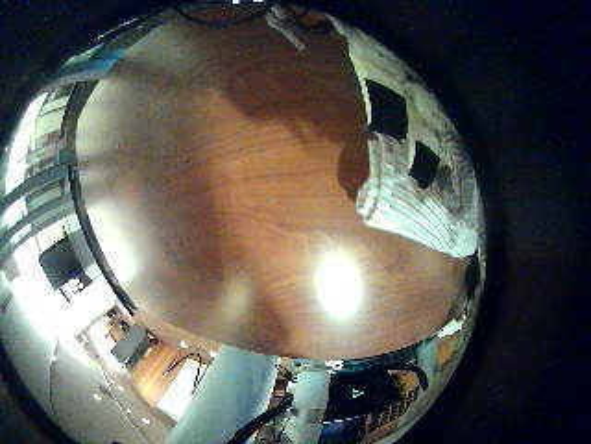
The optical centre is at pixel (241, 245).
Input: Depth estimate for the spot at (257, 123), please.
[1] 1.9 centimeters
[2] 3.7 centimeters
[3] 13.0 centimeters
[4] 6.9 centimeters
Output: [4] 6.9 centimeters
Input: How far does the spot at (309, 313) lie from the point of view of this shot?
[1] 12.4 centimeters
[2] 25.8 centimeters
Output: [1] 12.4 centimeters
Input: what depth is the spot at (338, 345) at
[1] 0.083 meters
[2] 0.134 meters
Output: [2] 0.134 meters
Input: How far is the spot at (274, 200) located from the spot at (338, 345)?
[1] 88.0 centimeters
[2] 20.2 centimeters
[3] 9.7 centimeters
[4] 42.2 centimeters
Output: [2] 20.2 centimeters
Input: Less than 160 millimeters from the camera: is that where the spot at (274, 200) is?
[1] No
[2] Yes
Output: [2] Yes
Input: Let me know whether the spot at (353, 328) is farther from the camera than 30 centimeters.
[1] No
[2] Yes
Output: [1] No
